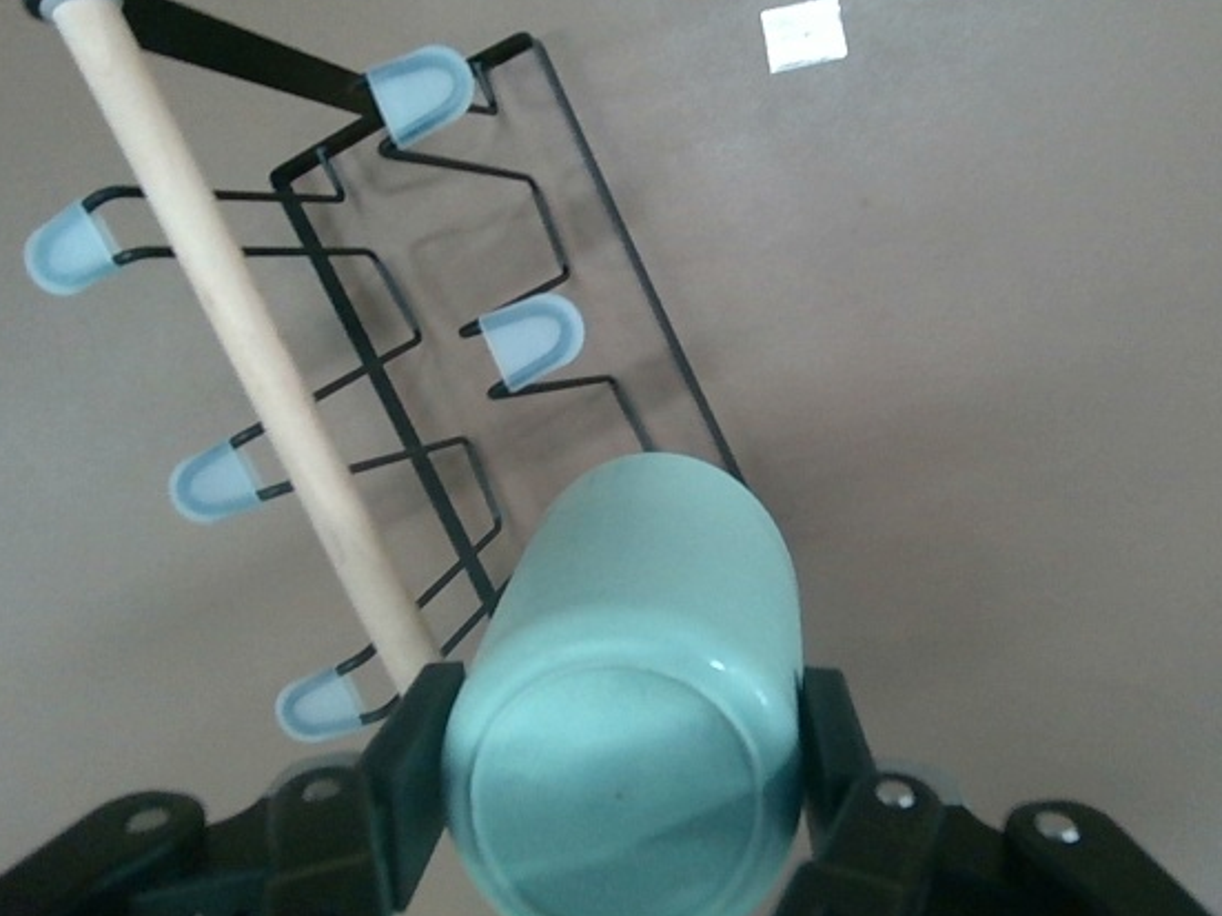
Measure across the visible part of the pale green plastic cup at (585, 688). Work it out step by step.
Physical span ≈ 5.1 cm
Endpoints: (464, 688), (797, 688)
Apparent span = 797 − 464 = 333 px
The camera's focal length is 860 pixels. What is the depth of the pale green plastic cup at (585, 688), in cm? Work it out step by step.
Distance = focal length × physical span / apparent span = 860 × 5.1 / 333 = 13.2 cm
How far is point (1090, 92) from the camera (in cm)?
32.9
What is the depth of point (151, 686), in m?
0.432
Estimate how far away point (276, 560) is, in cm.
41.0
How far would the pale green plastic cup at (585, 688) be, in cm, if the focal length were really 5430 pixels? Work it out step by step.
Distance = focal length × physical span / apparent span = 5430 × 5.1 / 333 = 83.2 cm
